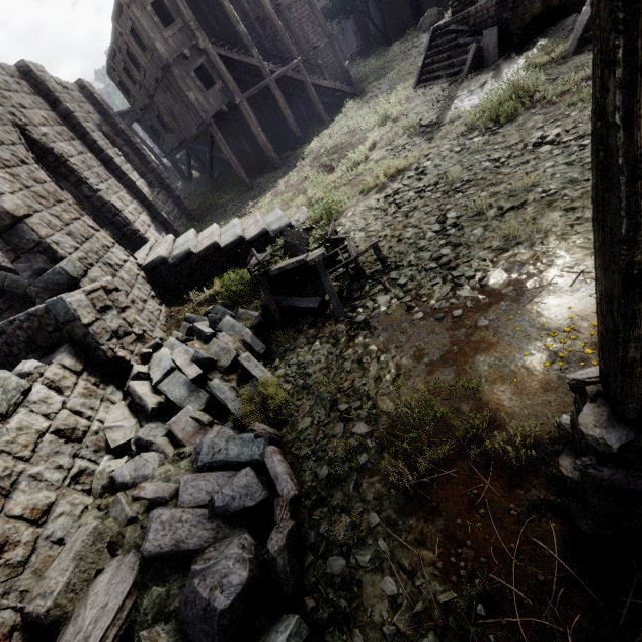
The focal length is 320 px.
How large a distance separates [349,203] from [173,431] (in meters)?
7.31

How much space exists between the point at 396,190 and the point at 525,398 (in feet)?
20.8

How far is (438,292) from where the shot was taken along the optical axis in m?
4.80

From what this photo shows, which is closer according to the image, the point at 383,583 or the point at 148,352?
the point at 383,583

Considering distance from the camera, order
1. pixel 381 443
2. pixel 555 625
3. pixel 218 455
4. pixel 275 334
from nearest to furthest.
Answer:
pixel 555 625, pixel 381 443, pixel 218 455, pixel 275 334

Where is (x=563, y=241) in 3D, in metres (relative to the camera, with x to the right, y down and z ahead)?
(3.20, -1.05, 4.27)

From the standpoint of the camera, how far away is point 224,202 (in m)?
19.1

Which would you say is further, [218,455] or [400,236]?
[400,236]

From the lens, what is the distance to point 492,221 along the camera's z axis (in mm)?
5330

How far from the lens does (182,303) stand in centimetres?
946

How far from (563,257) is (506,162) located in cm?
331

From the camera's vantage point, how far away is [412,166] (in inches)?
339

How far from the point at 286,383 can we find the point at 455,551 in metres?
3.13

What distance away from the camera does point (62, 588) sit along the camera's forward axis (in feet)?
9.85

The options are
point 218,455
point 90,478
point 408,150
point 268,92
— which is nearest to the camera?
point 218,455

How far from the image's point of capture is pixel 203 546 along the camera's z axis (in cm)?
322

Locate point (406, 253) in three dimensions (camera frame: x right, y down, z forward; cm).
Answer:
(158, -124, 596)

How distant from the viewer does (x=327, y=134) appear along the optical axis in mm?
18655

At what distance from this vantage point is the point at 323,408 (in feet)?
14.4

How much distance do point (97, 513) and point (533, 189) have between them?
7.85 metres

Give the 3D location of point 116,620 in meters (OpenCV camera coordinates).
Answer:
(-1.75, 2.57, 2.78)

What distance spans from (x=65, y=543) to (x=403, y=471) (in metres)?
4.02

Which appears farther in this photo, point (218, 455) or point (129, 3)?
point (129, 3)
